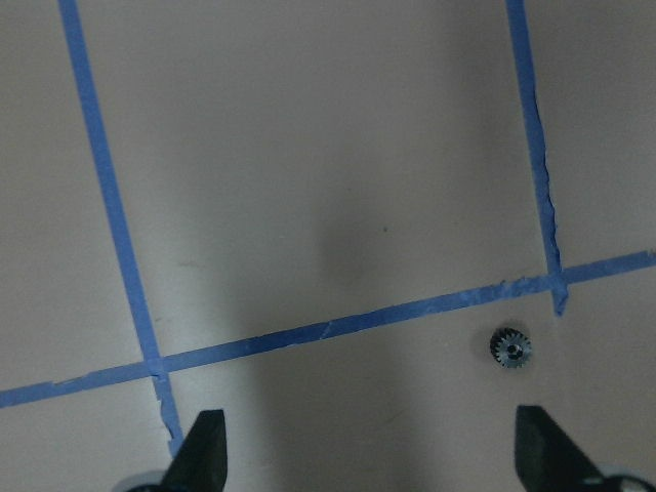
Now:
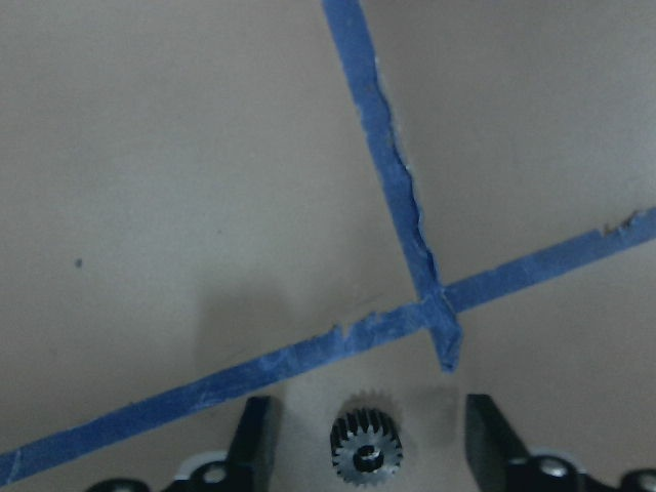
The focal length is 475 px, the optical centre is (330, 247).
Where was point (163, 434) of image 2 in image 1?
[404, 325]
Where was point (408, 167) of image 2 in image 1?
[554, 205]
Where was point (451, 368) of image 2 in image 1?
[560, 314]
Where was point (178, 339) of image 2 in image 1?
[423, 275]
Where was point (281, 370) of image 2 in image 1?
[471, 300]
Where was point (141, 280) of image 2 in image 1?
[412, 242]
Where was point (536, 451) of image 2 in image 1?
[601, 372]
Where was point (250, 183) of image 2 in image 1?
[474, 202]
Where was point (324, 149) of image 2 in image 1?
[513, 190]
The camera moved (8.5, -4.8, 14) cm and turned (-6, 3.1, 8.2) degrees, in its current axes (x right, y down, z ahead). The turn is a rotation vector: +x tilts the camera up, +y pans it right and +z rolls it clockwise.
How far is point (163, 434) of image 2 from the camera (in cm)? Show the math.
Same point in image 1: (404, 325)
Lens distortion: small
With the camera's turn undone = (404, 325) rotated by (6, -3.1, -8.2) degrees = (384, 265)
Parallax in x = 384 - 163 = 221 px
Pixels from centre = 384 - 330 = 54 px
Depth = (focal length · move right - pixels from centre · move ahead) / parallax = (475 · 8.5 - 54 · 14) / 221 = (4037.5 - 756) / 221 = 3281.5 / 221 = 14.8 cm
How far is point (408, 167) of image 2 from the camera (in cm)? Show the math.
Same point in image 1: (554, 205)
Lens distortion: small
With the camera's turn undone = (554, 205) rotated by (6, -3.1, -8.2) degrees = (515, 126)
Parallax in x = 515 - 408 = 107 px
Pixels from centre = 515 - 330 = 185 px
Depth = (focal length · move right - pixels from centre · move ahead) / parallax = (475 · 8.5 - 185 · 14) / 107 = (4037.5 - 2590) / 107 = 1447.5 / 107 = 13.5 cm
